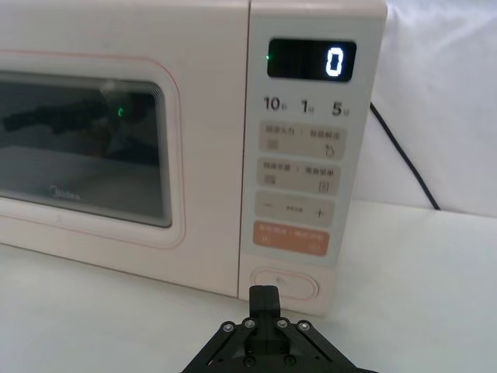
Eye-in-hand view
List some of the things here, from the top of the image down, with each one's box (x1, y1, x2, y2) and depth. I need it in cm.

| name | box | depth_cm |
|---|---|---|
| white microwave oven | [0, 0, 386, 314] | 22.6 |
| black power cord | [370, 103, 440, 211] | 45.4 |

